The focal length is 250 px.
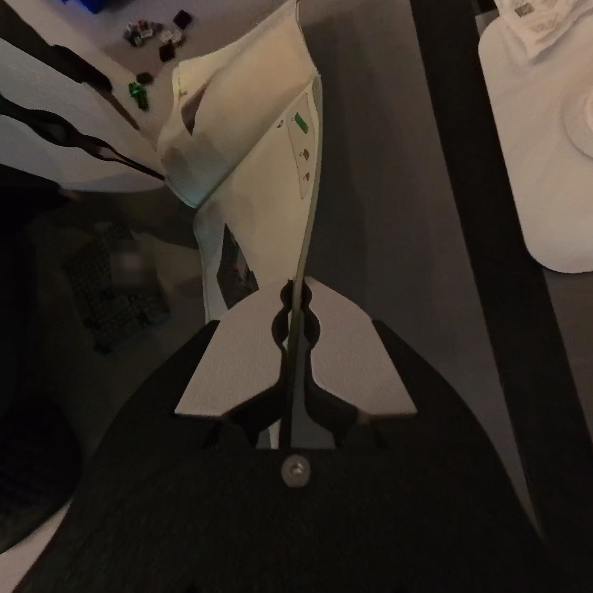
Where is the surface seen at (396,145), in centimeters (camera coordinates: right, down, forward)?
(9.1, -13.7, 22.7)

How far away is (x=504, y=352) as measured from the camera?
19.7 cm

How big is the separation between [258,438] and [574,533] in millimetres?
242

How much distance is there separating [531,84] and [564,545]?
0.35 meters

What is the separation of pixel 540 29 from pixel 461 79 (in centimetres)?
5.7

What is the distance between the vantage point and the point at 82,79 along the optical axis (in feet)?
0.46

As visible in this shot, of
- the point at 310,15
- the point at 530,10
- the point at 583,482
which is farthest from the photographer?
the point at 310,15

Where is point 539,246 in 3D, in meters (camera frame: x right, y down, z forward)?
(0.190, -0.039, 0.195)

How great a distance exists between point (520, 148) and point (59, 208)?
0.49 meters

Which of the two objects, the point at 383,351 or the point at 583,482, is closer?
the point at 383,351

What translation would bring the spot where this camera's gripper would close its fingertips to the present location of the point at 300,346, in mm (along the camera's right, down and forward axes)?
(3, 55, 85)

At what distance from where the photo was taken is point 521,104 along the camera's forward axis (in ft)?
0.67

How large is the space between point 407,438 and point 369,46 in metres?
0.33

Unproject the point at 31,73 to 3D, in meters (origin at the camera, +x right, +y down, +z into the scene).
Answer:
(-0.141, -0.119, 0.133)

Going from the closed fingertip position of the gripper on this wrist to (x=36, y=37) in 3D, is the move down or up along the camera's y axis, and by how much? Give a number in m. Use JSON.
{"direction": "up", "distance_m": 0.126}

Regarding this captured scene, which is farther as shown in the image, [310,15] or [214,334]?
[310,15]

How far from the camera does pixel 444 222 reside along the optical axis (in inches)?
8.39

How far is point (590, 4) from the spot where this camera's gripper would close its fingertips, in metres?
0.32

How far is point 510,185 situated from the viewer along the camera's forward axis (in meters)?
0.20

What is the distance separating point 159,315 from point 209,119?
0.601 feet

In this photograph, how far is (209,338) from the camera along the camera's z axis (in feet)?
0.29

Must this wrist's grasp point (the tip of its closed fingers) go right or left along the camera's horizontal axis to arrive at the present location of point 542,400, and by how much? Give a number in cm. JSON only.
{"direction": "right", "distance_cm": 18.7}

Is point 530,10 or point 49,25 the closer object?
point 530,10

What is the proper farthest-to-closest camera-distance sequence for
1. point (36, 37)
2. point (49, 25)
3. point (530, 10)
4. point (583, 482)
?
point (49, 25)
point (530, 10)
point (583, 482)
point (36, 37)

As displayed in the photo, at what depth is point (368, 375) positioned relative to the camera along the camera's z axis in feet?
0.24

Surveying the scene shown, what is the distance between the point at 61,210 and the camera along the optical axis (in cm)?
30.8

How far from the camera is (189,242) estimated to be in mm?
265
